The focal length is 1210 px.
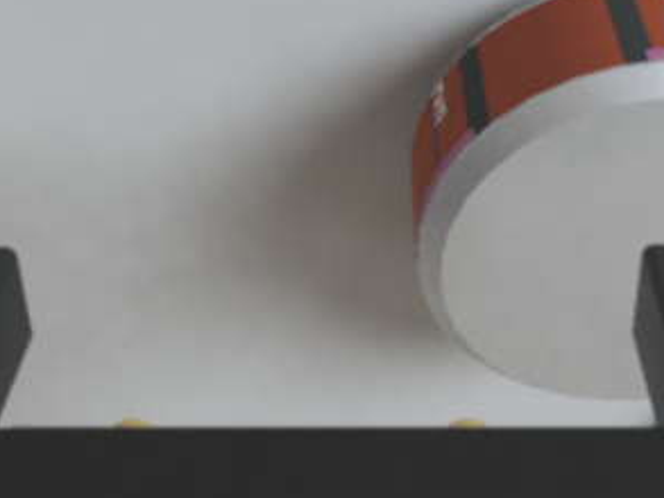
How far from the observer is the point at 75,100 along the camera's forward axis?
23.8 cm

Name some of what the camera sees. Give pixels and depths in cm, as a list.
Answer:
- can (626,166): 20.4 cm

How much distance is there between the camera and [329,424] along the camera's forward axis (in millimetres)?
309

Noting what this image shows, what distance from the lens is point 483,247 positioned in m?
0.217

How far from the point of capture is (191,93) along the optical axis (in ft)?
0.777

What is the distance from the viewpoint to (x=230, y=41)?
22.8 centimetres

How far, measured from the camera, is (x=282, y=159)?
0.816 ft

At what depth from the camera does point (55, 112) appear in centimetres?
24.0
